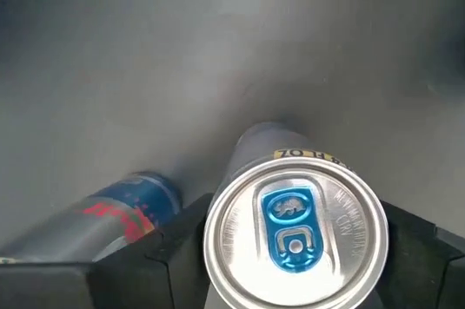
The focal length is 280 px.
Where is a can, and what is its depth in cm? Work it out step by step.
Pixel: (296, 238)
Edges: (215, 199), (382, 269)
Size in pixels = √((382 − 215)² + (269 − 199)²) = 181 px
Actual size ≈ 5.1 cm
Distance from the camera = focal length × actual size ÷ size in pixels = 280 × 5.1 ÷ 181 = 7.9 cm
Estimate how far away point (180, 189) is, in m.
0.209
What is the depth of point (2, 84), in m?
0.190
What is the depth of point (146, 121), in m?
0.199
